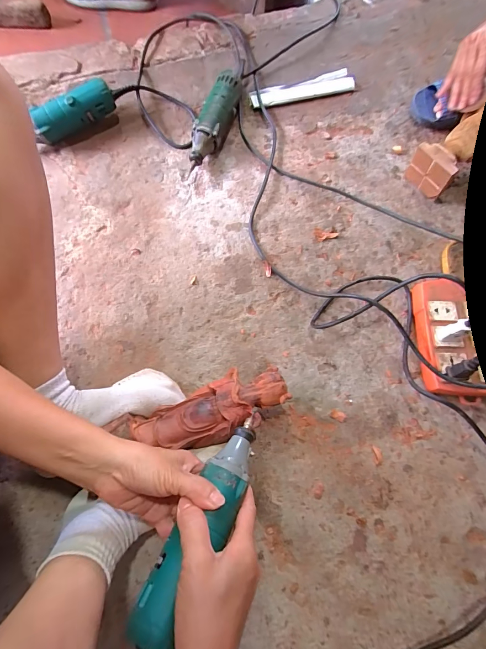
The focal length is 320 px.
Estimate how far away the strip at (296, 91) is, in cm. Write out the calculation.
Endpoints: (251, 104), (353, 78)
Actual size ≈ 20.9 cm
Size in pixels = √((353 - 251)² + (104 - 78)²) = 105 px
Depth = focal length · actual size / size in pixels = 320 · 20.9 / 105 = 63.7 cm
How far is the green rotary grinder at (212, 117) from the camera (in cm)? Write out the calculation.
Endpoints: (237, 74), (188, 175)
Actual size ≈ 20.7 cm
Size in pixels = √((237 - 188)² + (175 - 74)²) = 112 px
Depth = focal length · actual size / size in pixels = 320 · 20.7 / 112 = 59.1 cm
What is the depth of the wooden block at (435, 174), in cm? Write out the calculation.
Endpoints: (447, 150), (414, 187)
Actual size ≈ 8.3 cm
Size in pixels = √((447 - 414)² + (187 - 150)²) = 50 px
Depth = focal length · actual size / size in pixels = 320 · 8.3 / 50 = 53.1 cm
